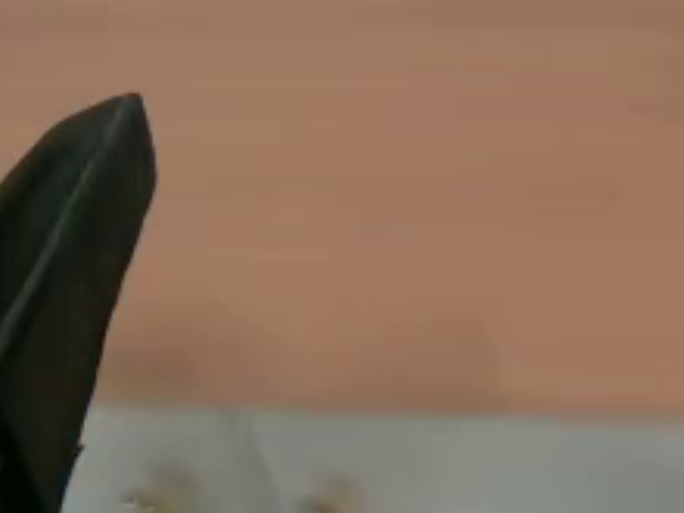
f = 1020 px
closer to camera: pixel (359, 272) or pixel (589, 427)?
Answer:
pixel (589, 427)
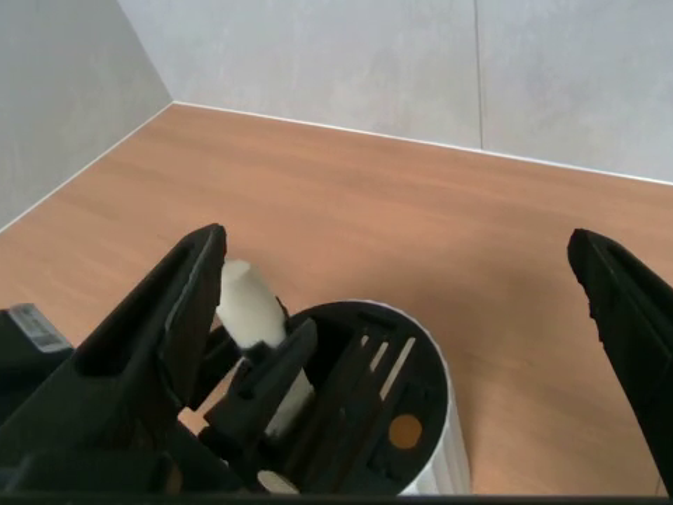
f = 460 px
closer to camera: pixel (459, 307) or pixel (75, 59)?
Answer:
pixel (459, 307)
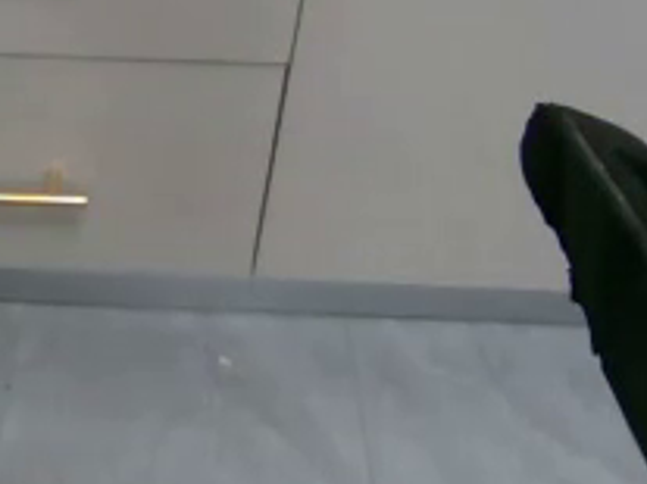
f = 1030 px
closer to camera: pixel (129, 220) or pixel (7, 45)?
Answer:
pixel (7, 45)
